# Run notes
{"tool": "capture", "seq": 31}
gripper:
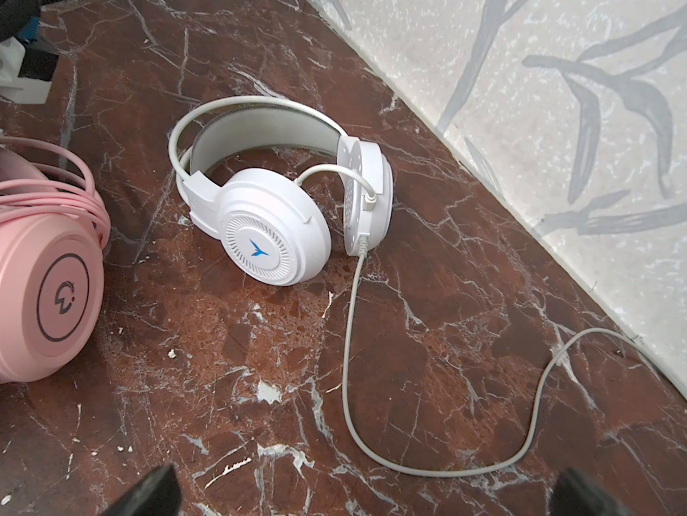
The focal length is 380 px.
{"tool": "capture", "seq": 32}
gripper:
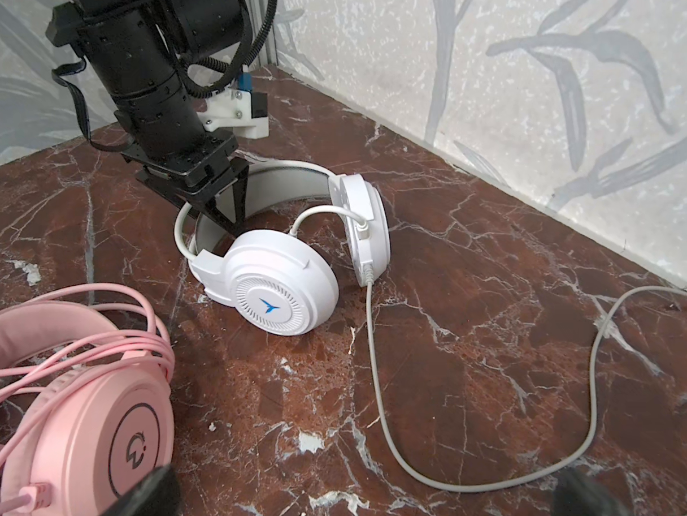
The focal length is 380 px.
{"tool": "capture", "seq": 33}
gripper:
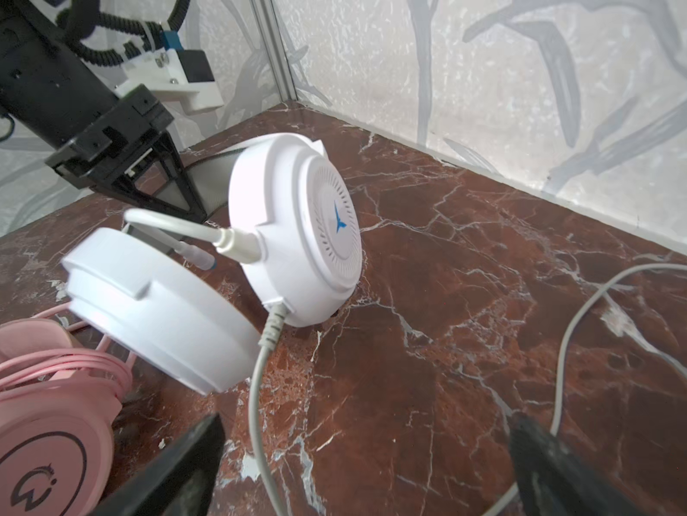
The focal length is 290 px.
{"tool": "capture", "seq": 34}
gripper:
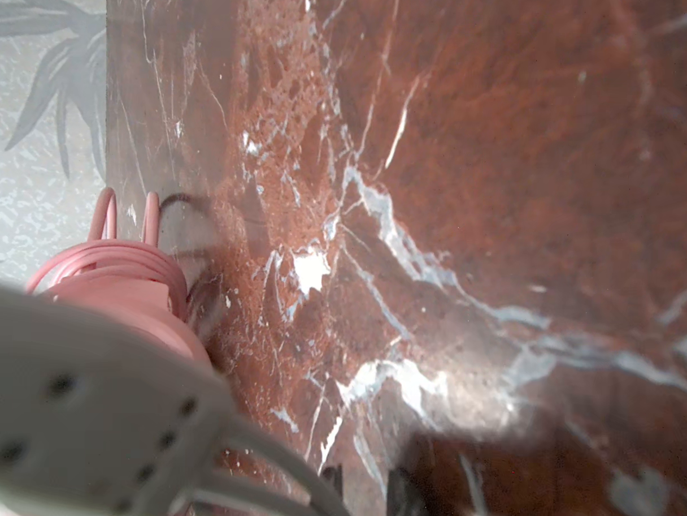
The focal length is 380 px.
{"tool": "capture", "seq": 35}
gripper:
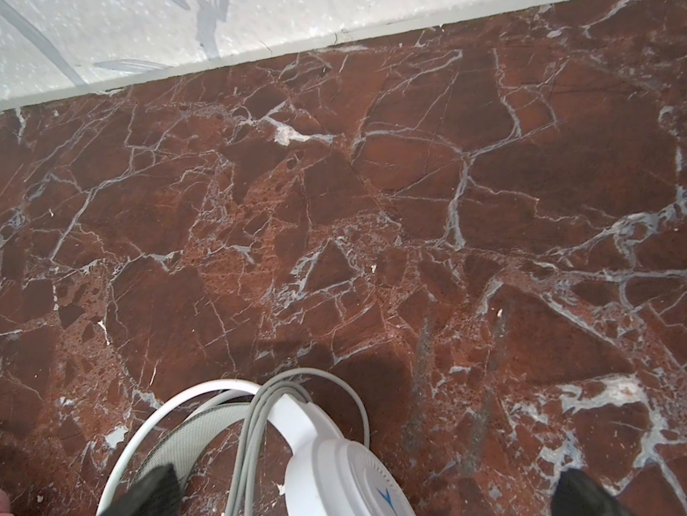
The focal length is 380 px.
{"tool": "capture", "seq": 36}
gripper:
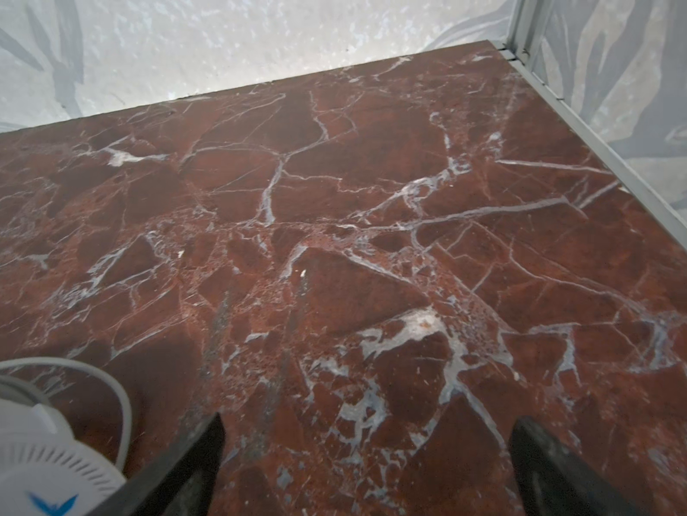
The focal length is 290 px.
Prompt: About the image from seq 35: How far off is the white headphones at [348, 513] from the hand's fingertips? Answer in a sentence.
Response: The white headphones at [348, 513] lie roughly 10.0 centimeters from the fingertips.

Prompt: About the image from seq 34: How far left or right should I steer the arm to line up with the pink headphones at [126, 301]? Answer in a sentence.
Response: With respect to the gripper tips, the lateral displacement of the pink headphones at [126, 301] is 11.1 centimeters left.

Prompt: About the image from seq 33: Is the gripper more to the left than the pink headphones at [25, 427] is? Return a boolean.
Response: false

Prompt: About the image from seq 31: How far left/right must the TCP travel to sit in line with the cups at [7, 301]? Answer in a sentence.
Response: The lateral move that lines the hand up with the cups at [7, 301] is 18.1 centimeters left.

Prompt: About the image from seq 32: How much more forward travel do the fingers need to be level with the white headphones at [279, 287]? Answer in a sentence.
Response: The approach depth from the fingertips to the white headphones at [279, 287] is about 19.4 centimeters.

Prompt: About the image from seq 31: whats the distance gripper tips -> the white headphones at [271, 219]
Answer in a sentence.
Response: Measured from the fingertips, the white headphones at [271, 219] are 21.0 centimeters away.

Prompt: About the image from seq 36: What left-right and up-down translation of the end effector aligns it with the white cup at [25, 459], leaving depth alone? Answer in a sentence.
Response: Before approaching the white cup at [25, 459], the arm must first move 11.7 centimeters left and 1.6 centimeters down.

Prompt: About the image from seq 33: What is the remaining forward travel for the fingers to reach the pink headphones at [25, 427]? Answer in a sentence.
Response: Looking down the gripper's axis, the fingertips are behind the pink headphones at [25, 427] by 4.9 centimeters.

